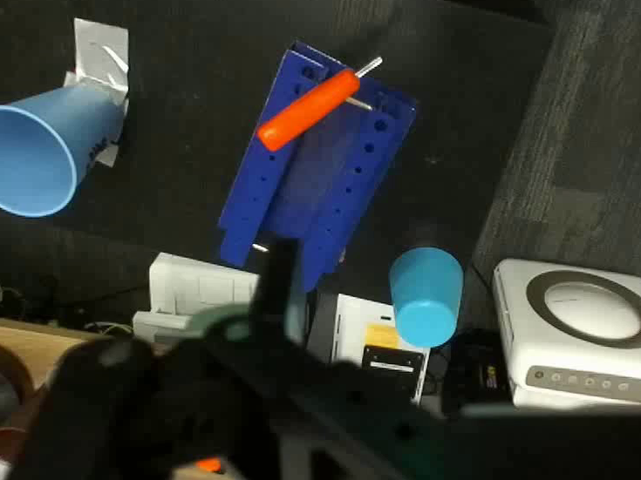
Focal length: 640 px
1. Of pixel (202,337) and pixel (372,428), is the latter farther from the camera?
Nope
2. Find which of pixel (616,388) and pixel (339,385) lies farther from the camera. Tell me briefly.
Farther: pixel (616,388)
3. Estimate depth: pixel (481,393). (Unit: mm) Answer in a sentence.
It's 1354 millimetres away.
